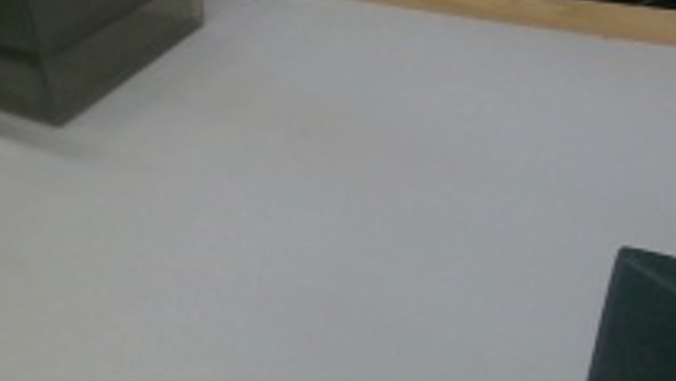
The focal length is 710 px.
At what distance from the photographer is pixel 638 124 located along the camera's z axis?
1.092 feet

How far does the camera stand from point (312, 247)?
263 millimetres

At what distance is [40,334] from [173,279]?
0.165 ft

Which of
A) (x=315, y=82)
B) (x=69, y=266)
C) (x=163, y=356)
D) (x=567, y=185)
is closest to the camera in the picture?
(x=163, y=356)

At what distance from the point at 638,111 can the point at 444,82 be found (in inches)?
3.33

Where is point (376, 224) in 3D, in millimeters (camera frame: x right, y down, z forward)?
(13, 13, 274)

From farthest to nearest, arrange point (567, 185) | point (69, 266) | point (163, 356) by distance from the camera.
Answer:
point (567, 185) → point (69, 266) → point (163, 356)

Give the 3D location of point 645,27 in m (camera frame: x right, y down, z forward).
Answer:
(0.164, -0.088, 0.429)

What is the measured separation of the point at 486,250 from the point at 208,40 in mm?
221

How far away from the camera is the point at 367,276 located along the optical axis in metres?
0.25

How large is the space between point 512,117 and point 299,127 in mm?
95

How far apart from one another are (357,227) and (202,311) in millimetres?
70

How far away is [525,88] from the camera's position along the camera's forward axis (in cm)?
35.9

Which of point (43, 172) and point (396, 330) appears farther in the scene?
point (43, 172)

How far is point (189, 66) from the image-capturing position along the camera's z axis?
38.3 cm

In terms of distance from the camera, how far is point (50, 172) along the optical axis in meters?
0.30

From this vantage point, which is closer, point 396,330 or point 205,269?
point 396,330

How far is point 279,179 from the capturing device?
298 millimetres

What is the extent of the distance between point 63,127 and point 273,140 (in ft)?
0.35

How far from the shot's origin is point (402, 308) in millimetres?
239

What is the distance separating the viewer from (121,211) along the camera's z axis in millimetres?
279

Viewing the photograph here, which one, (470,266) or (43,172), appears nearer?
(470,266)

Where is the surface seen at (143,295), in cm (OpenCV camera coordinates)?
(-6.9, 3.7, 24.0)
